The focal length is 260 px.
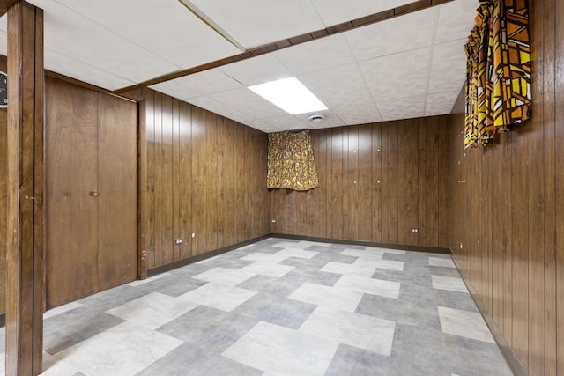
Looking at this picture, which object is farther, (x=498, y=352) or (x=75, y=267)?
(x=75, y=267)

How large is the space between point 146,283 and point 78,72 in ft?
8.92

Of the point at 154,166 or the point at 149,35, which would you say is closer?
the point at 149,35

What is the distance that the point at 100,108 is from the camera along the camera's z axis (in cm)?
333

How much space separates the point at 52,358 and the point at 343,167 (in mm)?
5515

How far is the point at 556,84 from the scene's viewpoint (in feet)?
4.12

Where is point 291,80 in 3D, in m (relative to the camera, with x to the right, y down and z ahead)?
(0.12, -1.40, 3.38)

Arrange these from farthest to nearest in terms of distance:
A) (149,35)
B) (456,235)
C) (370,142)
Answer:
(370,142) → (456,235) → (149,35)

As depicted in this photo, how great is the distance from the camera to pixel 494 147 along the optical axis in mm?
2170

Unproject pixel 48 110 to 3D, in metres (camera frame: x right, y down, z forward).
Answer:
(-2.56, -0.85, 2.85)

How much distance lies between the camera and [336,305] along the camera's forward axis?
2887mm

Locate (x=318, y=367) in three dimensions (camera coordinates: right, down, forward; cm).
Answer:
(26, 129, 187)

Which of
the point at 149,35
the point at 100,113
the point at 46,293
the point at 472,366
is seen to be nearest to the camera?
the point at 472,366

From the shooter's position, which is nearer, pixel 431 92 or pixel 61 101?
pixel 61 101

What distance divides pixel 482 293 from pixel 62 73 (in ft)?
16.7

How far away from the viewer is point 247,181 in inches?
241

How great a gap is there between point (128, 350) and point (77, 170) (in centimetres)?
218

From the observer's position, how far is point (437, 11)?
2020mm

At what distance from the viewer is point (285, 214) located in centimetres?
680

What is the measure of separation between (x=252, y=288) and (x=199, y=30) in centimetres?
291

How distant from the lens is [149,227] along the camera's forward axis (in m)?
3.79

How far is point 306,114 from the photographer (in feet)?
16.5

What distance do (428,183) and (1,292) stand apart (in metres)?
6.47
